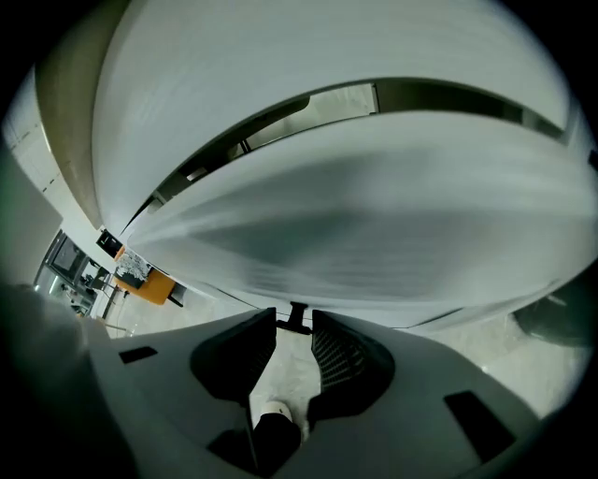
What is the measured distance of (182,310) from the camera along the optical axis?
864 millimetres

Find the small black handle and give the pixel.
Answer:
(297, 317)
